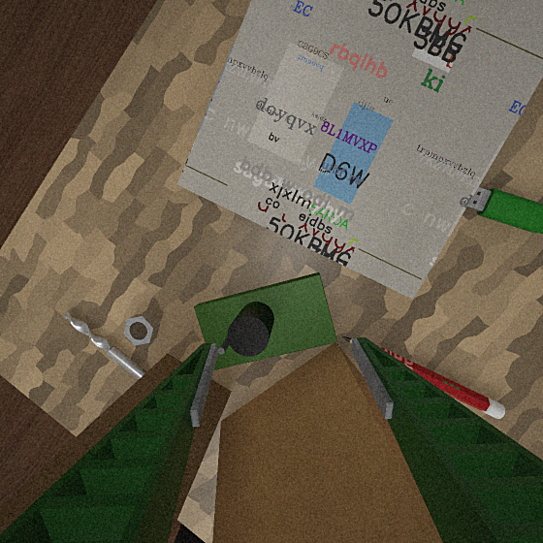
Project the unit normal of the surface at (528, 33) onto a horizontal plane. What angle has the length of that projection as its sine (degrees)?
0 degrees
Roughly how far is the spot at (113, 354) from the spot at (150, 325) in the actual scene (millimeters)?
38 mm
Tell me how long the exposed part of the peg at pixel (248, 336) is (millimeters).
33 mm
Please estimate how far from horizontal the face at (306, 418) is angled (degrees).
72 degrees
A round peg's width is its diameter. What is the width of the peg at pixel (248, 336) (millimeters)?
23 mm
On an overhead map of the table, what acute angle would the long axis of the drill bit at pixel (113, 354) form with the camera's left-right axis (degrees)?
39 degrees
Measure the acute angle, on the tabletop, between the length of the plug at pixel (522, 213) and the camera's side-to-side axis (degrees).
18 degrees
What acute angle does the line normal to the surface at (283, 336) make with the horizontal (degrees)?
90 degrees
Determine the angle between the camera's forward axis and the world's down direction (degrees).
9 degrees
